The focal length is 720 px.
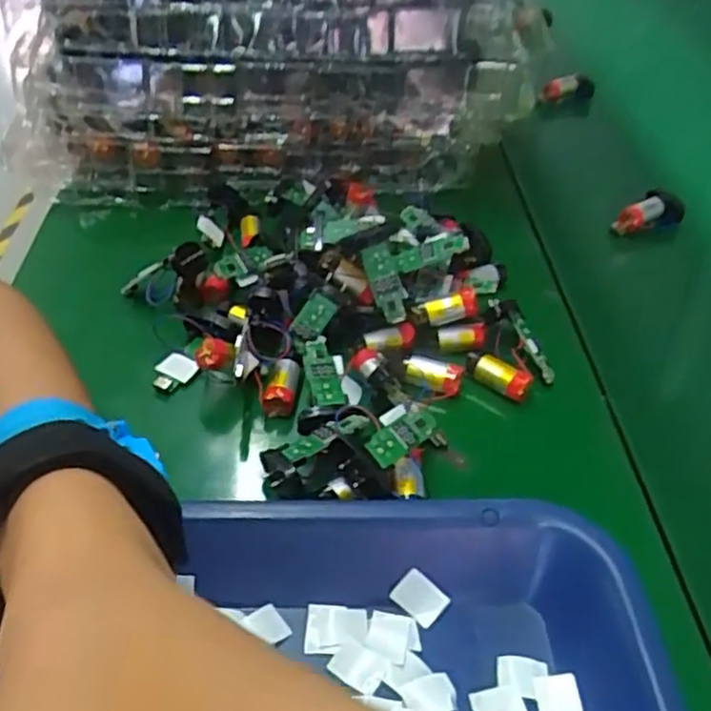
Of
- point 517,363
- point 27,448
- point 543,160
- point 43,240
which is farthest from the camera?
point 543,160

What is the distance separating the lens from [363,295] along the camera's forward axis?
1.342 ft

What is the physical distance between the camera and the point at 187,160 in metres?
0.487

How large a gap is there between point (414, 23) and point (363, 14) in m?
0.053

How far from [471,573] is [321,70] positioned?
0.316 m

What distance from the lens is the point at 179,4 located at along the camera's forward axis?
0.417 meters

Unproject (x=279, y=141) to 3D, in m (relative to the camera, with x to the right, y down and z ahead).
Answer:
(-0.051, -0.144, 0.486)

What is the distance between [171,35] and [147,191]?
102mm

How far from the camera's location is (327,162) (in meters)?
0.501

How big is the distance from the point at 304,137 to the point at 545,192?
451 millimetres

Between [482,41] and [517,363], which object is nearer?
[517,363]

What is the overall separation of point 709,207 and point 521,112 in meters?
0.557

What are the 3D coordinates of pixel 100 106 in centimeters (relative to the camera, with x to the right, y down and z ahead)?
(-16.4, -16.0, 46.6)

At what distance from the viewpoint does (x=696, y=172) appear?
0.943 meters

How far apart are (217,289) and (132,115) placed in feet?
0.459

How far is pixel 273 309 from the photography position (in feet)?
1.242

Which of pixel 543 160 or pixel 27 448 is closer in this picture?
pixel 27 448

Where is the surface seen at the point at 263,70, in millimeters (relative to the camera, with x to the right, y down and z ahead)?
(-57, -176, 447)

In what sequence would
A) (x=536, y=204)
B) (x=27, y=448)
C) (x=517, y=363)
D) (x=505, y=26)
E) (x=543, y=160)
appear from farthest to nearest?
(x=536, y=204)
(x=543, y=160)
(x=505, y=26)
(x=517, y=363)
(x=27, y=448)

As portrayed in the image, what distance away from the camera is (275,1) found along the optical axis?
43.8 cm

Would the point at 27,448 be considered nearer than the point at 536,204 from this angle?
Yes

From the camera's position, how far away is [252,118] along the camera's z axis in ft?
1.541

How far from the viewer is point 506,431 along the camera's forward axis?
1.998ft
